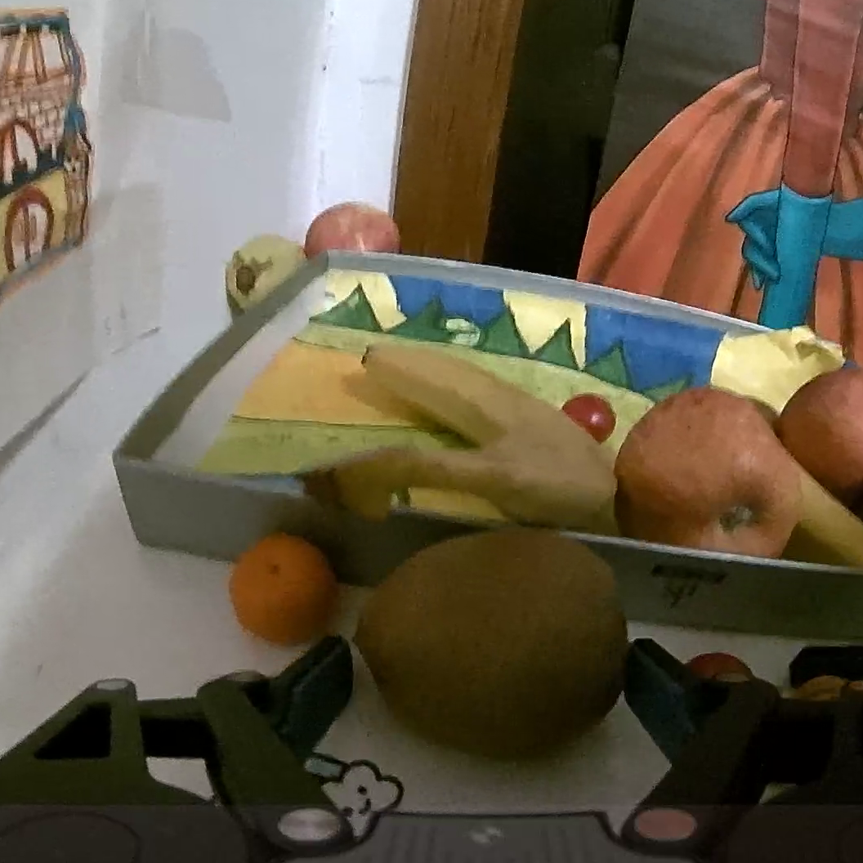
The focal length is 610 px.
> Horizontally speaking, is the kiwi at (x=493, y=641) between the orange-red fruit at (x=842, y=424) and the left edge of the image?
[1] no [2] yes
2
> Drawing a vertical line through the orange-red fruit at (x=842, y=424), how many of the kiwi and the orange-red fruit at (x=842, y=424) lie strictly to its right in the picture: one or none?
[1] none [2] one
1
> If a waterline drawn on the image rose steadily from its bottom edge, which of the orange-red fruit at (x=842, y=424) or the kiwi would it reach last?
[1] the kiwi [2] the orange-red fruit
2
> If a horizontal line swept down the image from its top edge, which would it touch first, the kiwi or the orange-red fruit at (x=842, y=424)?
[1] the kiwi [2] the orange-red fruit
2
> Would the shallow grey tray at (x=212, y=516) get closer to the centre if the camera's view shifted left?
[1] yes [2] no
1
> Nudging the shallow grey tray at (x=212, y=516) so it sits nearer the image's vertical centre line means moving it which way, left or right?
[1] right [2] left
1
